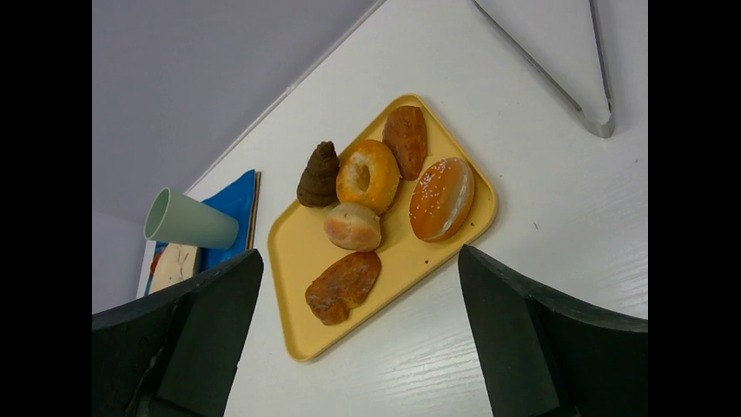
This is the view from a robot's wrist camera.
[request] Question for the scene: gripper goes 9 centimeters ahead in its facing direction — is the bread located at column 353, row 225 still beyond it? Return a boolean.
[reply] true
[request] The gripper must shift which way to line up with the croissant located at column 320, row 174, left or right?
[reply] left
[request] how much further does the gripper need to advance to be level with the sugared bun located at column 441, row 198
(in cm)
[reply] 12.3 centimeters
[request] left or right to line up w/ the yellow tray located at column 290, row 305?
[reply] left
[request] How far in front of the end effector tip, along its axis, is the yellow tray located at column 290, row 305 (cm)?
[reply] 11.4 centimeters
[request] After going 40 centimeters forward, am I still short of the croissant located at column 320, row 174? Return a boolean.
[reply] false
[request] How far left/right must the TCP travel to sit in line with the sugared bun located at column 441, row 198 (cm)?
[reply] right 6.8 centimeters
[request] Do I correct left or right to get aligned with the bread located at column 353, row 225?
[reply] left
